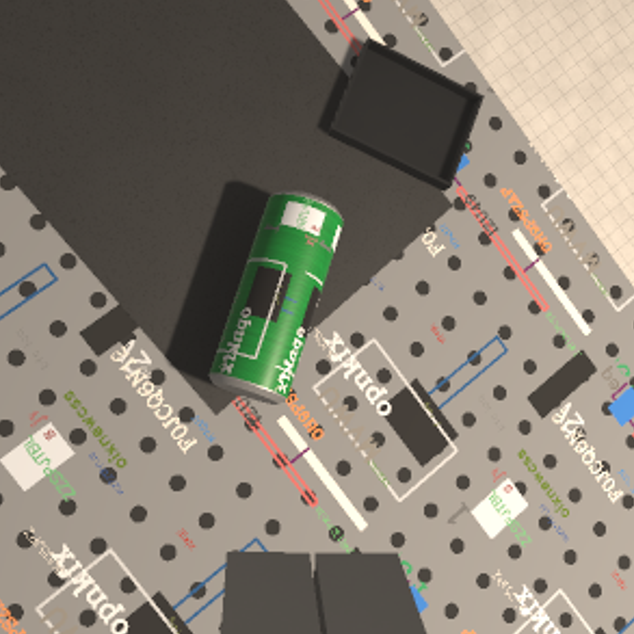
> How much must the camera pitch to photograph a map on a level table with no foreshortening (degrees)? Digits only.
18
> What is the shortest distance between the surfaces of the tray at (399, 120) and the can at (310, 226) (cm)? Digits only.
6.5
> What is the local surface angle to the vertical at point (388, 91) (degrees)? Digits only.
90
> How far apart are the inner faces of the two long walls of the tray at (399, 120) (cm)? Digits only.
7.2
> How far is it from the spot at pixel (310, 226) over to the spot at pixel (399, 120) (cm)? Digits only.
13.8
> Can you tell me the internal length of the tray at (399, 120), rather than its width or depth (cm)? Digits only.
9.3
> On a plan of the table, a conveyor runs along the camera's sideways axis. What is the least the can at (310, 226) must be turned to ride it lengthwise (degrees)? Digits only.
72
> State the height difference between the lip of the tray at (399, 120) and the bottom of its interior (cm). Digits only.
0.9
